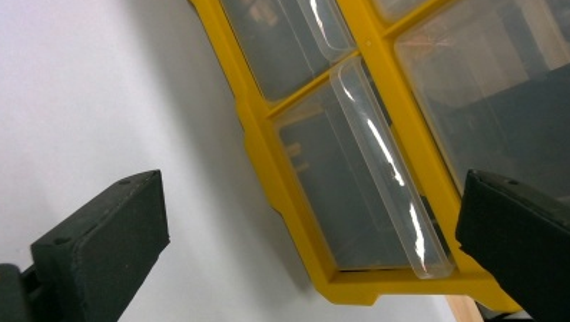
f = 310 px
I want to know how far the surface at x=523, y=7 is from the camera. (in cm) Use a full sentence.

In this image, the depth of the surface at x=523, y=7 is roughly 11.5 cm.

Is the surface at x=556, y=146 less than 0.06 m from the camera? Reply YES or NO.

NO

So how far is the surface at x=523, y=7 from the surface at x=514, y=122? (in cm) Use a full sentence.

The vector from the surface at x=523, y=7 to the surface at x=514, y=122 has a length of 4.3 cm.

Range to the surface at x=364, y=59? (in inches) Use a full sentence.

The range from the camera to the surface at x=364, y=59 is 6.1 in.

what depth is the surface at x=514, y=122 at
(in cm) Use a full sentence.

Looking through the camera, the surface at x=514, y=122 is about 12.5 cm away.

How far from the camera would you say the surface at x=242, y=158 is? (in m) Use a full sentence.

Measured from the camera, the surface at x=242, y=158 is 0.222 m away.

